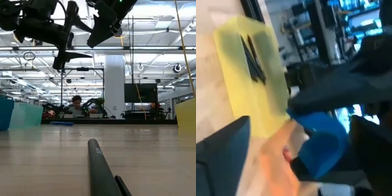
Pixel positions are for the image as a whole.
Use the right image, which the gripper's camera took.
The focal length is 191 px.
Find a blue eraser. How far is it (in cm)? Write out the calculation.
Pixel: (322, 138)
Opposite edges: (320, 111), (325, 173)
Size in pixels = sqrt((325 - 320)^2 + (173 - 111)^2) = 62 px
Actual size ≈ 3.1 cm
Depth = focal length * actual size / size in pixels = 191 * 3.1 / 62 = 9.6 cm
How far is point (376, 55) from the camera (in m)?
0.117
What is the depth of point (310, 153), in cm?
10.1
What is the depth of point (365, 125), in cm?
9.0
